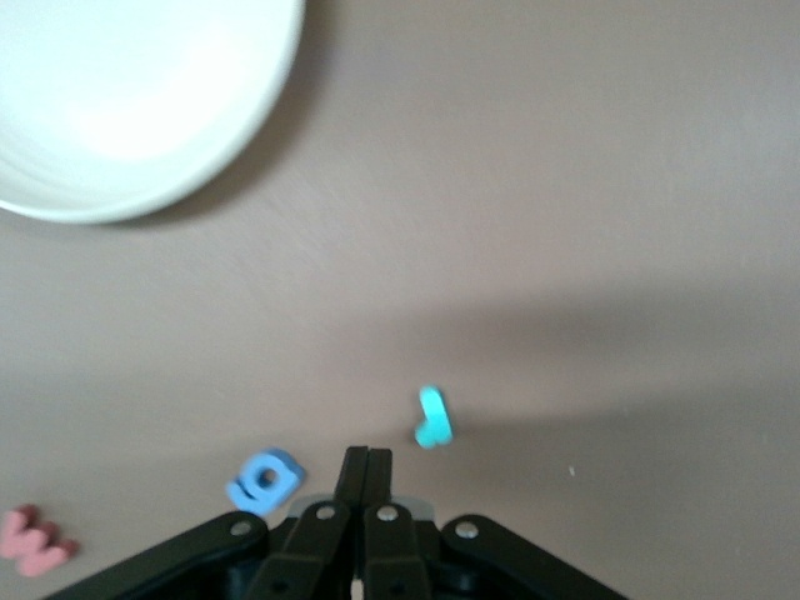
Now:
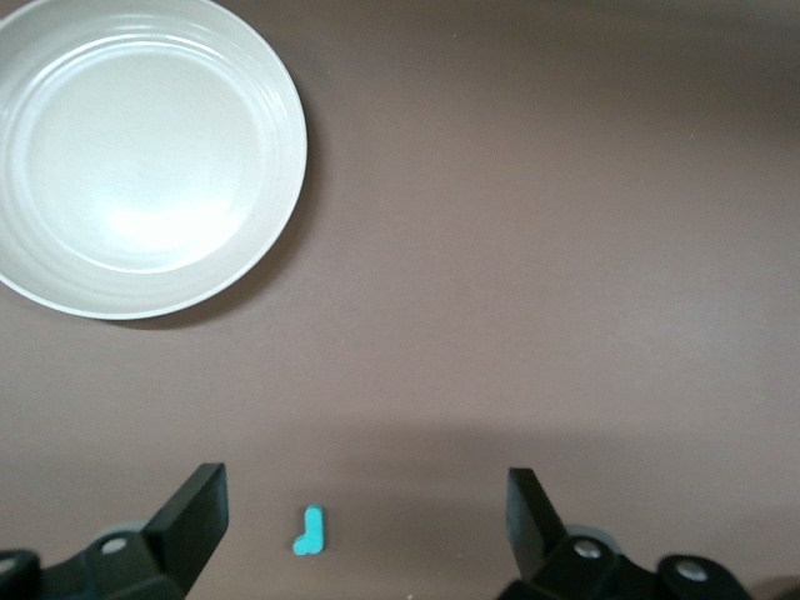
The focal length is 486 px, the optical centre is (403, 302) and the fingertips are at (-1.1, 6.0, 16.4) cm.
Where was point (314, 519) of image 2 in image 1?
[433, 402]
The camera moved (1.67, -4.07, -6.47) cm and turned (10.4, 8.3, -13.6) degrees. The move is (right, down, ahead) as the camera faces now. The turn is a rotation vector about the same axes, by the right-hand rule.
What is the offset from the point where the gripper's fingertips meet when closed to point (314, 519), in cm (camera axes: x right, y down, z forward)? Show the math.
Same point in image 1: (433, 402)
Lens distortion: small, but the point shifts too little to triangulate reliably
Estimated depth: about 27.9 cm
Right of the camera = (x - centre x) * depth / focal length = (314 - 403) * 27.9 / 486 = -5.1 cm
Down from the camera = (y - centre y) * depth / focal length = (519 - 302) * 27.9 / 486 = 12.5 cm
Offset = (right, down, depth) - fingertips = (-5.1, 12.5, 27.9) - (-1.1, 6.0, 16.4) = (-4.0, 6.5, 11.5) cm
Between the fingers? no
